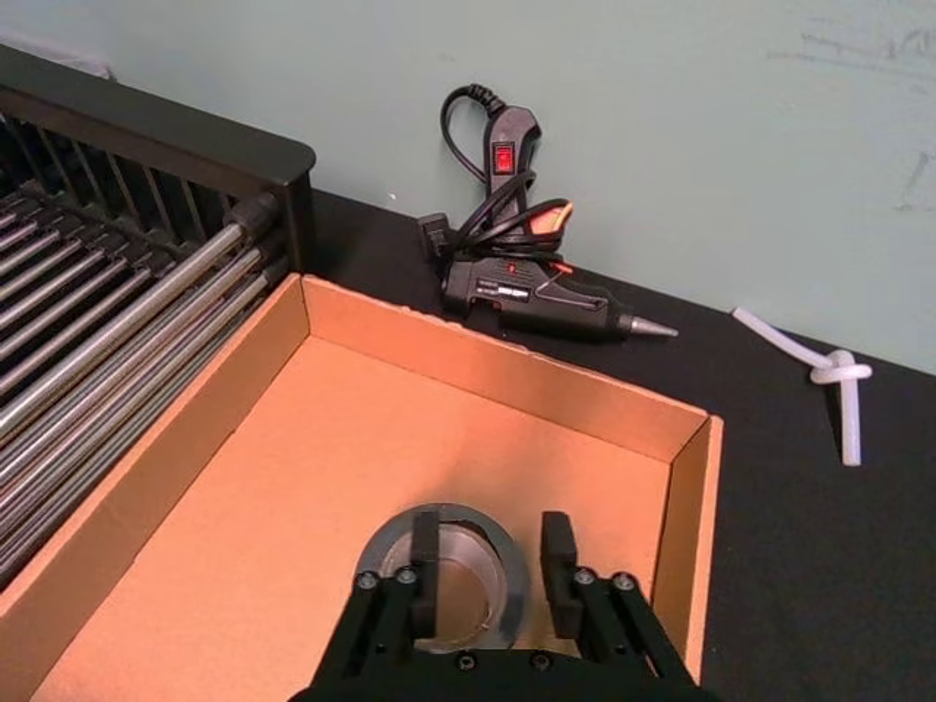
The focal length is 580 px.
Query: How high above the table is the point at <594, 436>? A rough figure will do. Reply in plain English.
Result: Its height is 0 cm.
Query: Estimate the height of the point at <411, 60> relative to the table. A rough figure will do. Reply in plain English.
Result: Its height is 9 cm.
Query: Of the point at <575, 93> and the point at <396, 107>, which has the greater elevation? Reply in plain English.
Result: The point at <575, 93> is higher.
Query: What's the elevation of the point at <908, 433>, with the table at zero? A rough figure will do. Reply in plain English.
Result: It's 0 cm up.
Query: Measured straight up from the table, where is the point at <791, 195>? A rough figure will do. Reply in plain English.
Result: It's 8 cm up.
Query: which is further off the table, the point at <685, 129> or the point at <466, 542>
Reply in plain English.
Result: It's the point at <685, 129>.
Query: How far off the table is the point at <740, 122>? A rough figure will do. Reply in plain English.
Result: It's 11 cm up.
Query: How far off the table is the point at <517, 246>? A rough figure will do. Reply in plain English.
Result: Its height is 4 cm.
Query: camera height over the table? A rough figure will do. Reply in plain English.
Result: It's 22 cm up.
